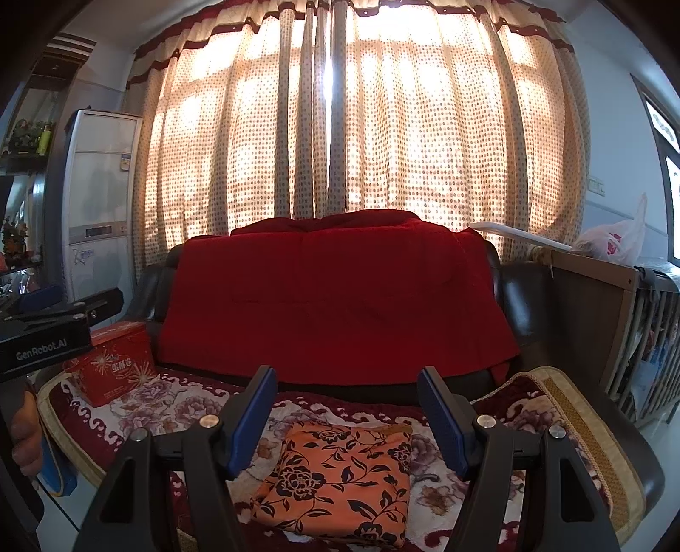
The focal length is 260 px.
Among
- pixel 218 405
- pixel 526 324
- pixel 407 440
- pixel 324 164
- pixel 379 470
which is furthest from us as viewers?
pixel 324 164

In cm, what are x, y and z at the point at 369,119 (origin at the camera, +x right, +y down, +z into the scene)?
(11.0, -78.6, 95.1)

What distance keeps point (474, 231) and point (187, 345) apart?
1136 millimetres

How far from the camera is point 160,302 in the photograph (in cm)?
97.8

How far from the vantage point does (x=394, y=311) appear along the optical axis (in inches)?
30.01

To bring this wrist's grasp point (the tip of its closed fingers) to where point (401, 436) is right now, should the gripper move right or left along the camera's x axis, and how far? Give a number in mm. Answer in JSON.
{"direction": "right", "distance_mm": 109}

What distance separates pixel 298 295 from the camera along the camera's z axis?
0.84 meters

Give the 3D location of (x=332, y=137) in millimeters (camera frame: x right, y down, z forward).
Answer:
(-51, -679, 955)

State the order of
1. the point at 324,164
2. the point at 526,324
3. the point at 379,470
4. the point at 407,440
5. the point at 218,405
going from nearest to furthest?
the point at 379,470, the point at 407,440, the point at 218,405, the point at 526,324, the point at 324,164

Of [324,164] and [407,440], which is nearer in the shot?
[407,440]

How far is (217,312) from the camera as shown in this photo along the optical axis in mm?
874

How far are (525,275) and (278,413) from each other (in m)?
0.97

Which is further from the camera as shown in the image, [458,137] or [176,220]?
[176,220]

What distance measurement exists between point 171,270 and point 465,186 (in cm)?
135.3

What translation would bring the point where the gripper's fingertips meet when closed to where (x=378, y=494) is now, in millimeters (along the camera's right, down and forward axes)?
(48, 252, 171)

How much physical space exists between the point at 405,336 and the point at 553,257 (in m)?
0.72

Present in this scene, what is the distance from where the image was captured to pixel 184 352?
0.82m

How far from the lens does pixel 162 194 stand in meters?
1.11

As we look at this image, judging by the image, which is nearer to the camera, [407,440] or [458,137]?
[407,440]

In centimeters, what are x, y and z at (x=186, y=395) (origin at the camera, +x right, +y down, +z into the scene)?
(-46.8, 29.0, 63.4)

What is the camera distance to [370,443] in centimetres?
42.5

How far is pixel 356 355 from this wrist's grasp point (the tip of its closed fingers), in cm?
62.2

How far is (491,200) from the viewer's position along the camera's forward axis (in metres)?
0.94

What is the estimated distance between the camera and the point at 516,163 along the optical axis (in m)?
0.85

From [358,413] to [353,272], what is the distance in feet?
1.40

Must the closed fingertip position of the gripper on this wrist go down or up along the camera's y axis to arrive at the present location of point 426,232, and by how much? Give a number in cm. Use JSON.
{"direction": "up", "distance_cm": 25.6}

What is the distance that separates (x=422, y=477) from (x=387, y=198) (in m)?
0.98
